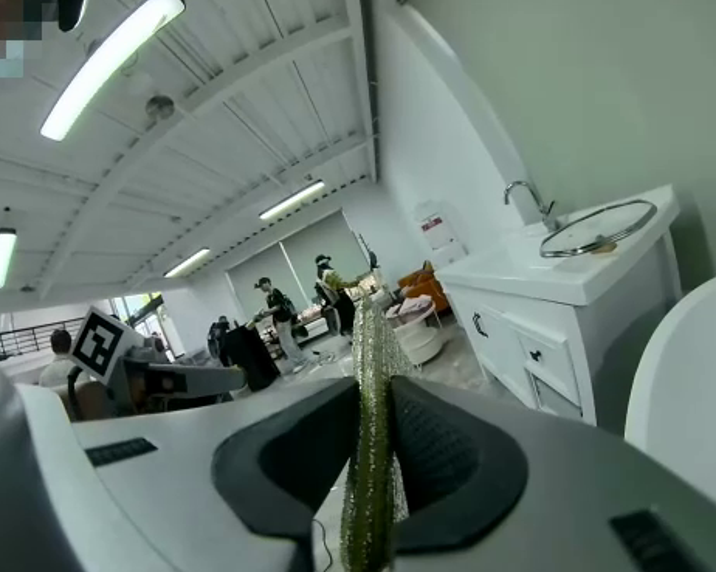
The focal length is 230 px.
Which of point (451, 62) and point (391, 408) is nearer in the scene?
point (391, 408)

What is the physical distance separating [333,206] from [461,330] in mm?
3429

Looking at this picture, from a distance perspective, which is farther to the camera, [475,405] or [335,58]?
[335,58]

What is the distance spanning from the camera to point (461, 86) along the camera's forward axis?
99.0cm

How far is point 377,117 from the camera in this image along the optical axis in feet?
8.76

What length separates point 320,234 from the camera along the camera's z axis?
4666mm

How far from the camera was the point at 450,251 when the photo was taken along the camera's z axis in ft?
6.86

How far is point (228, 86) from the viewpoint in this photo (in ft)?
4.39

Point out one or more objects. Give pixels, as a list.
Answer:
- lid (597, 228)

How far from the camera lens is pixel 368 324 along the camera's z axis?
0.12 m

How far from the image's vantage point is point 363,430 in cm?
10.0

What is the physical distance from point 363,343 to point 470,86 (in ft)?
5.24

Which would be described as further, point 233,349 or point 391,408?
point 233,349

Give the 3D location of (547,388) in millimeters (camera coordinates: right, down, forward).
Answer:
(619, 357, 614)

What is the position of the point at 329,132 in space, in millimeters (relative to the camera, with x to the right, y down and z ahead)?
(-436, -2160, 2898)

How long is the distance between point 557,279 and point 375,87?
9.117ft

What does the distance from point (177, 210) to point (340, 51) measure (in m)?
3.07

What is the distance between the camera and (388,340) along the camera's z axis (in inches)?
4.66
